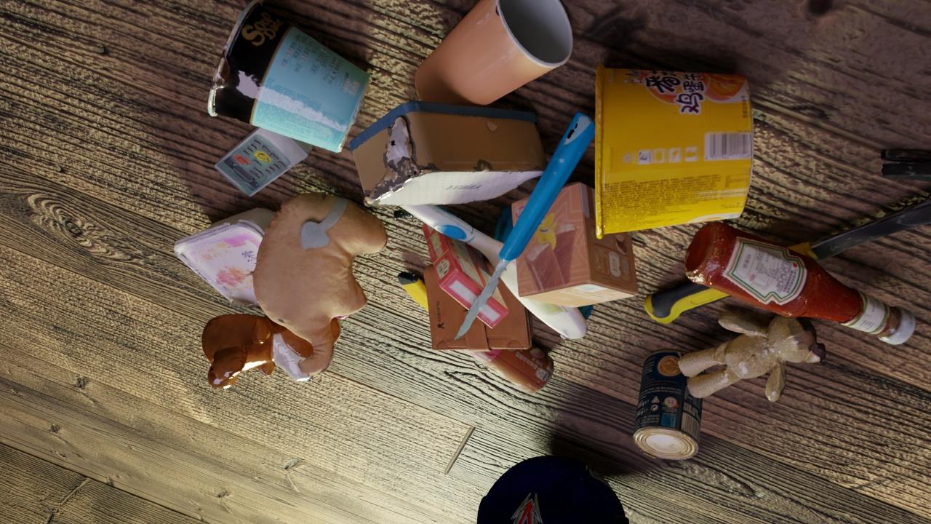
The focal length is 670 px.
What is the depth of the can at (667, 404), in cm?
80.4
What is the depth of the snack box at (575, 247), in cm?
63.5
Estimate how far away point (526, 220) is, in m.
0.592
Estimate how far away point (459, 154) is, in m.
0.543
